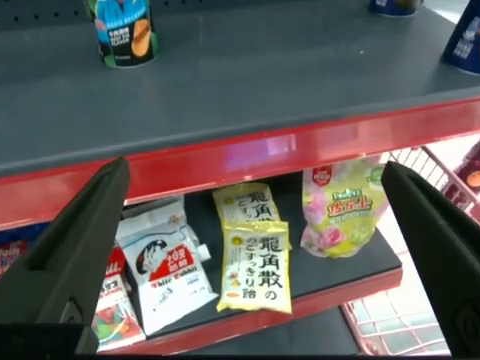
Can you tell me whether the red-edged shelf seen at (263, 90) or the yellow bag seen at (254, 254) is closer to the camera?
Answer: The red-edged shelf
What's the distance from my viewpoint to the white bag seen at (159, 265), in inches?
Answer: 23.8 in
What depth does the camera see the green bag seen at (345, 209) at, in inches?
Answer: 23.5 in
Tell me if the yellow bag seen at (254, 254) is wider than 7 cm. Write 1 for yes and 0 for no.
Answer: 1
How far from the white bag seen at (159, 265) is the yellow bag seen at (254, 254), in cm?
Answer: 18.1 cm
